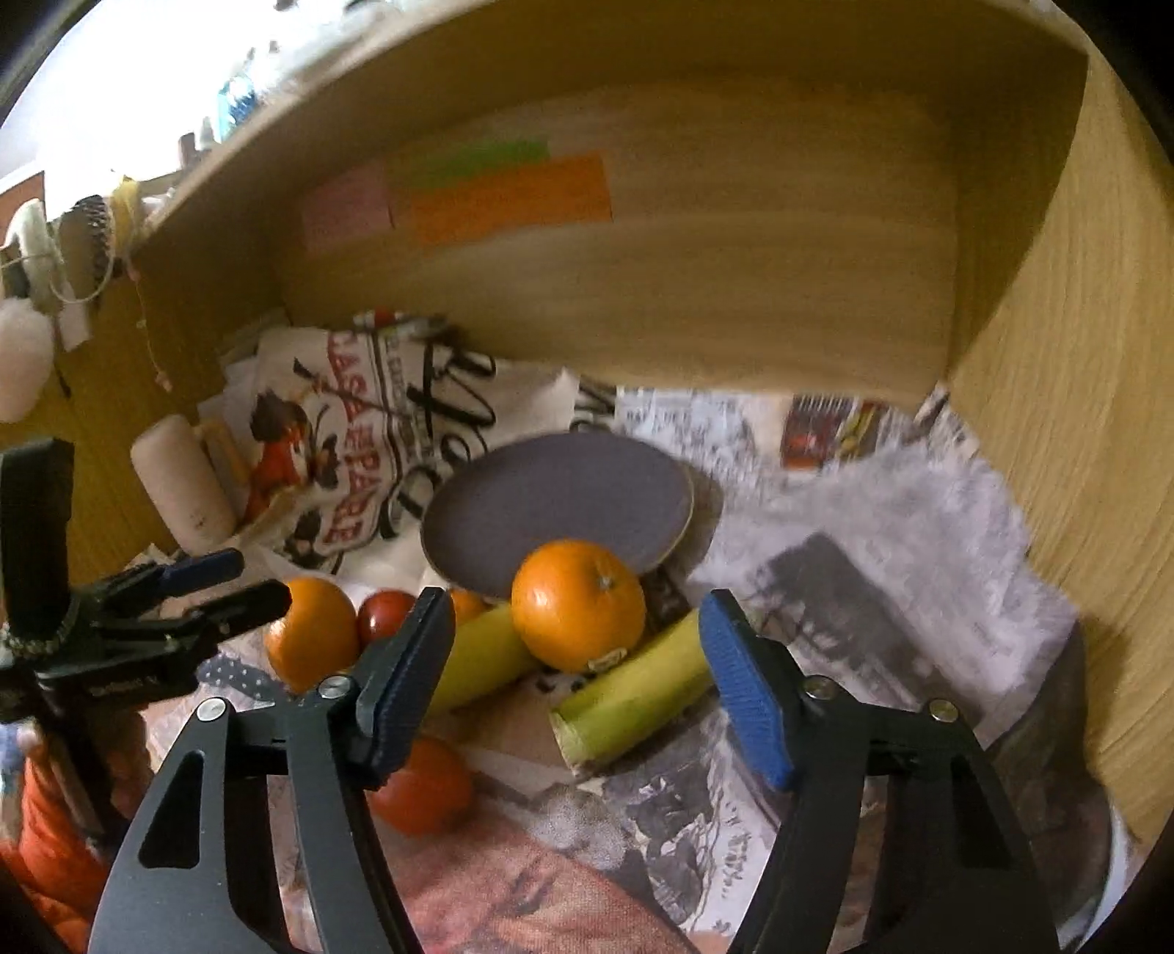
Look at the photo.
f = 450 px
**Would the white roll have a bigger row number than the red fruit at pixel (425, 789) in an image array where row 0 is the top?**
no

**Panning a tight window horizontally from the white roll toward the red fruit at pixel (425, 789): is that a pan to the right or left?**
right

**If someone named the wrong side of the white roll for the orange at pixel (580, 613) from the camera's view, which side would a correction say: left or right?**
right

**If the items were listed from top to bottom as they appear in the image, would the white roll come after the red fruit at pixel (425, 789)?**
no

**First claim: the white roll is nearer the camera than the orange at pixel (580, 613). Second claim: the orange at pixel (580, 613) is nearer the camera than the white roll. Which is true, the second claim or the first claim?**
the second claim

